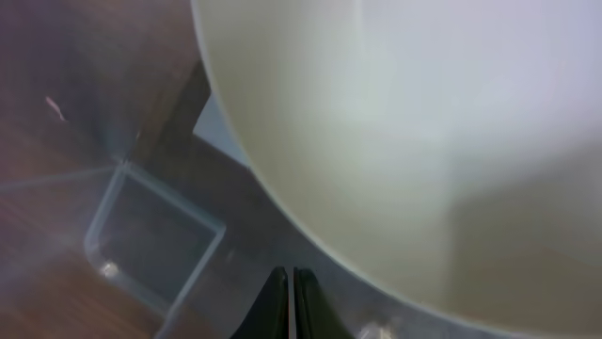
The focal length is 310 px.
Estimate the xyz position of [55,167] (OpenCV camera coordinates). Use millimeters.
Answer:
(-144, -1, 179)

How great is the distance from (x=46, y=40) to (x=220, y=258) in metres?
0.151

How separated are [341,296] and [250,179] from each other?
0.086 m

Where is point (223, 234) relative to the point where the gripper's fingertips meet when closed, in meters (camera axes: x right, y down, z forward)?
(-0.043, 0.004, 0.082)

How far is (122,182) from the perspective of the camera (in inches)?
6.93

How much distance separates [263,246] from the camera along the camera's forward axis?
17.5 cm

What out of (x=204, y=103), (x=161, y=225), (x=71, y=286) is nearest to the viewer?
(x=204, y=103)

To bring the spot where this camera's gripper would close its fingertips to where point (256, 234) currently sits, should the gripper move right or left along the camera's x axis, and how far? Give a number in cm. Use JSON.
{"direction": "left", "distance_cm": 2.4}

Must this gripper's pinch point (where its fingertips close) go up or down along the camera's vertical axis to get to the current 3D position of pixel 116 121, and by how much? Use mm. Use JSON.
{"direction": "up", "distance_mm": 60}

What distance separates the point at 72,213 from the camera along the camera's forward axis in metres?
0.186

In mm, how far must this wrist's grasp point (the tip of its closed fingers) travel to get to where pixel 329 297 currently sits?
95

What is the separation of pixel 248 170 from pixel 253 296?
0.079 m

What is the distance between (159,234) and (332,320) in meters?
0.151

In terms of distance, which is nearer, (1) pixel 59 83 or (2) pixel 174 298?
(1) pixel 59 83

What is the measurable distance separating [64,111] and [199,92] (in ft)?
0.268

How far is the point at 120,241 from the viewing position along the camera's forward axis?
0.187 metres

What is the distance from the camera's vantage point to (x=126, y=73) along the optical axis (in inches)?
6.29

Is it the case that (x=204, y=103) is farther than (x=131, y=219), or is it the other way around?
(x=131, y=219)

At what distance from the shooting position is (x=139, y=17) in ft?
0.498

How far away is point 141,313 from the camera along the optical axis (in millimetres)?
199

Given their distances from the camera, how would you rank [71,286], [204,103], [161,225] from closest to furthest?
[204,103], [161,225], [71,286]

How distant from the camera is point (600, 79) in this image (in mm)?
130

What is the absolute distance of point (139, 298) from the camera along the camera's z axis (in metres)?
0.196

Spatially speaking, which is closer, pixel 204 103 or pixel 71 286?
pixel 204 103

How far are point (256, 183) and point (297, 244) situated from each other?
42 mm

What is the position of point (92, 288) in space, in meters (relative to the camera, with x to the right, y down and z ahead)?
(-0.135, 0.079, 0.199)

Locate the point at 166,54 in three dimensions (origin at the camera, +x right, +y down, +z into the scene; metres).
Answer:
(-0.067, -0.058, 0.155)
